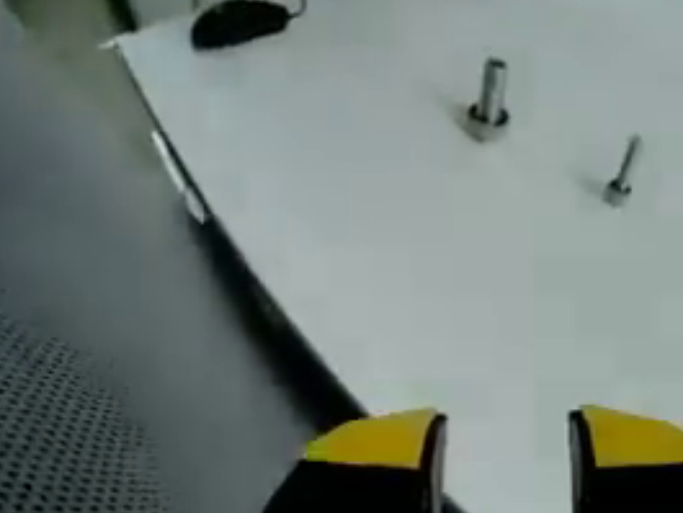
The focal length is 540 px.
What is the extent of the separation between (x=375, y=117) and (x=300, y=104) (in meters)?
0.070

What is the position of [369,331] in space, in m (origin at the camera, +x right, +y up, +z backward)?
(0.016, -0.045, -0.326)

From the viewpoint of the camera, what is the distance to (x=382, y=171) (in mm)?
412

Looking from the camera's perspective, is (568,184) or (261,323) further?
(568,184)

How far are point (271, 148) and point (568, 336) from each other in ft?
0.880

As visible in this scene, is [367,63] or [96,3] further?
[96,3]

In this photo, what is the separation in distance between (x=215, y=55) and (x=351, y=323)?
13.68 inches

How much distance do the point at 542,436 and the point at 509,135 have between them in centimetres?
26.3

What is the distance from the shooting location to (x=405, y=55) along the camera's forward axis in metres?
0.517

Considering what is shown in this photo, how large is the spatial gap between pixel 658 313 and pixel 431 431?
11.19 inches

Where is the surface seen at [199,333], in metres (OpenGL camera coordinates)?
(-0.095, -0.052, -0.347)

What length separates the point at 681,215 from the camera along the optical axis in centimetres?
36.3

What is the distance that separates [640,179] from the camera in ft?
1.280

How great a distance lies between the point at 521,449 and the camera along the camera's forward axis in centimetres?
27.0

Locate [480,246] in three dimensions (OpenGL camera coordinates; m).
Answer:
(0.094, 0.007, -0.360)

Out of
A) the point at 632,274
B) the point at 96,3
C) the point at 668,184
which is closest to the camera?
the point at 632,274

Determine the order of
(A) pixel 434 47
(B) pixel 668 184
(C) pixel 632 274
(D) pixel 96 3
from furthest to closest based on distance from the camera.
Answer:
(D) pixel 96 3 > (A) pixel 434 47 > (B) pixel 668 184 > (C) pixel 632 274

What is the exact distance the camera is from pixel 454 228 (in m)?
0.372

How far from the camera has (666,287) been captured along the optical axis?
323 millimetres

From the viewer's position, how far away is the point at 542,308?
1.067 ft

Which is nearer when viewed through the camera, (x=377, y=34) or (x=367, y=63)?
(x=367, y=63)

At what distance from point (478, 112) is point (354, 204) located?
136 millimetres

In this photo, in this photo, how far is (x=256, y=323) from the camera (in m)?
0.349
